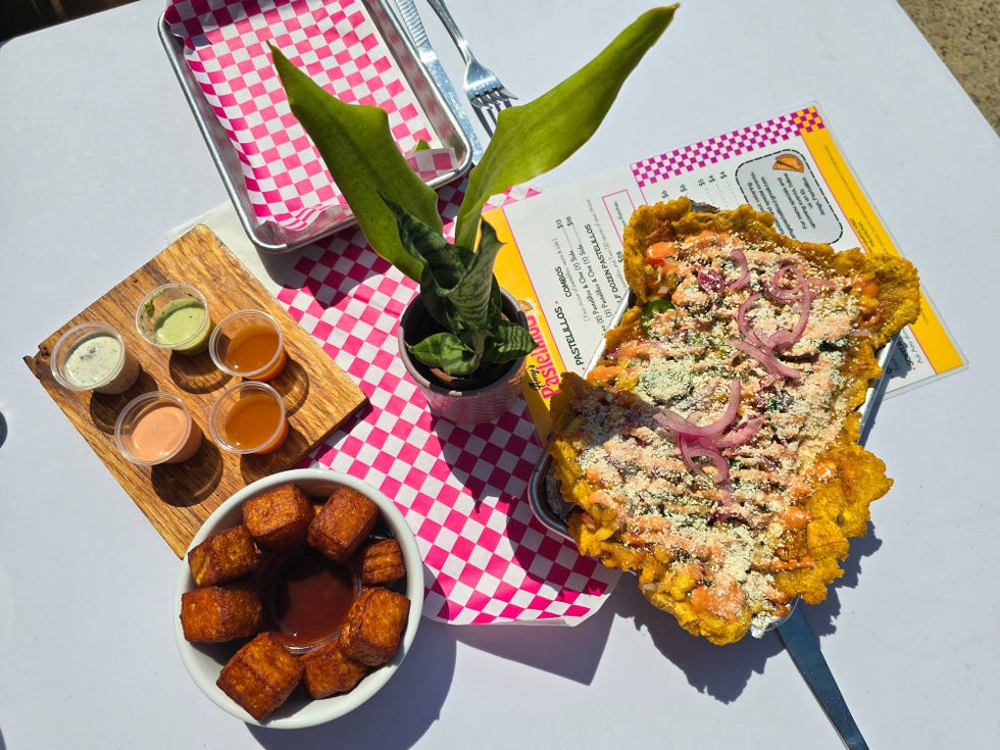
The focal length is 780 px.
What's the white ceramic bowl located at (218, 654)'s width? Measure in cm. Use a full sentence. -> From the image, the width of the white ceramic bowl located at (218, 654) is estimated at 15.8 cm.
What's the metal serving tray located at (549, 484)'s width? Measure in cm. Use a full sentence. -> From the image, the width of the metal serving tray located at (549, 484) is estimated at 14.8 cm.
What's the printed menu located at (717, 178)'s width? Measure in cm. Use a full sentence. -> From the image, the width of the printed menu located at (717, 178) is estimated at 24.0 cm.
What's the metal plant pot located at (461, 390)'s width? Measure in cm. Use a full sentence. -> From the image, the width of the metal plant pot located at (461, 390) is estimated at 8.5 cm.
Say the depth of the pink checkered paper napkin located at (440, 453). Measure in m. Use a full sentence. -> The estimated depth of the pink checkered paper napkin located at (440, 453) from the camera is 0.558 m.
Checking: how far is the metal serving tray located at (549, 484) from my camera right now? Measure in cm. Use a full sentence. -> Along the camera's viewing axis, the metal serving tray located at (549, 484) is 50.7 cm out.
